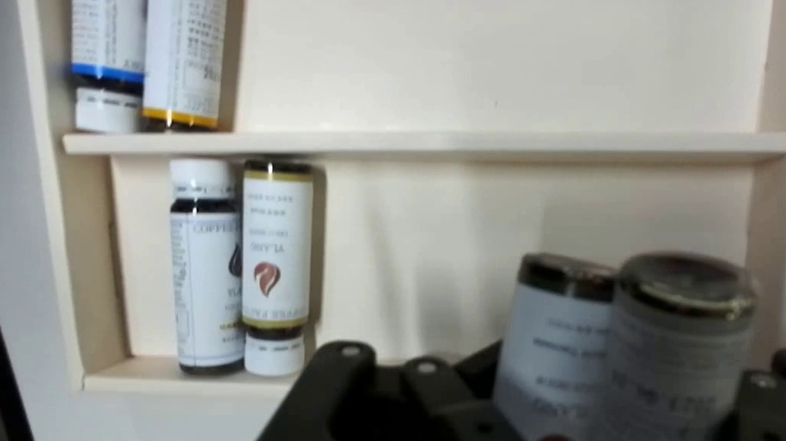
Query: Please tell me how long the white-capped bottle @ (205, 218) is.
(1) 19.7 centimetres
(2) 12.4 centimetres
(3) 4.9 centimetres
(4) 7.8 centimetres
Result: 4
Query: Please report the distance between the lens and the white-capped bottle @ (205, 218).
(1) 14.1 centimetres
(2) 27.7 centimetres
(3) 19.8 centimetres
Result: 3
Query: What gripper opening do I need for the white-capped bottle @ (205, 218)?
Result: 2.4 centimetres
